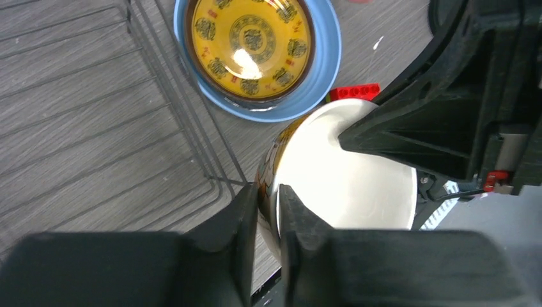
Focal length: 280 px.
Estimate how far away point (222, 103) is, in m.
0.295
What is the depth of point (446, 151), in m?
0.146
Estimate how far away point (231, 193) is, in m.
0.324
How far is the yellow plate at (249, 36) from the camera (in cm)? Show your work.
Actual size ≈ 14.4 cm
Edge pixels: (188, 51), (312, 51)
Size in the image = 312 - 188 = 124 px
Distance from the camera = focal length * actual size / size in the image = 280 * 14.4 / 124 = 32.5 cm
